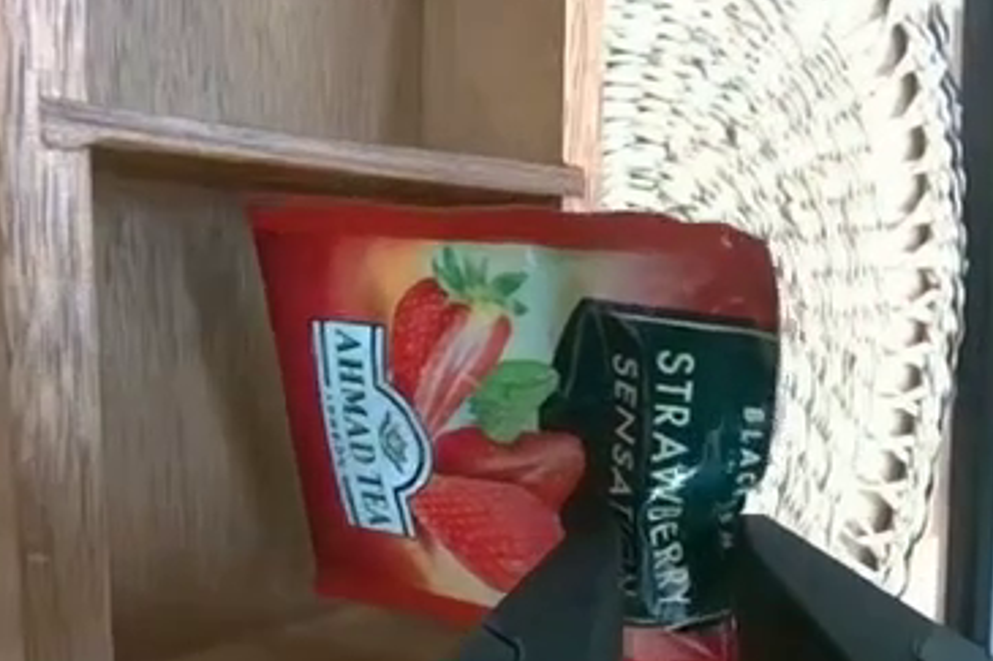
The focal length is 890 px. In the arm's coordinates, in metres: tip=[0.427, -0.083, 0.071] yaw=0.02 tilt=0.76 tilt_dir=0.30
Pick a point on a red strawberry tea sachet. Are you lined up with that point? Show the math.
Red strawberry tea sachet: pixel (496, 414)
Going straight down, the gripper lands at: (677, 541)
Error right in the picture ≈ -0.015 m
Error up in the picture ≈ 0.015 m
Picture right, in the arm's axes = (cos(yaw), sin(yaw)) = (cos(0.02), sin(0.02)) = (1.000, 0.020)
Picture up, in the arm's axes = (-sin(yaw), cos(yaw)) = (-0.020, 1.000)
Move = error right * picture right + error up * picture up = -0.015 * (1.000, 0.020) + 0.015 * (-0.020, 1.000) = (-0.015, 0.015) m
Target = tip + move = (0.427, -0.083) + (-0.015, 0.015) = (0.412, -0.068) m
Distance to move = sqrt((-0.015)^2 + 0.015^2) = 0.021 m
Lined up (within 0.02 m)? 0.021 >= 0.02, so no
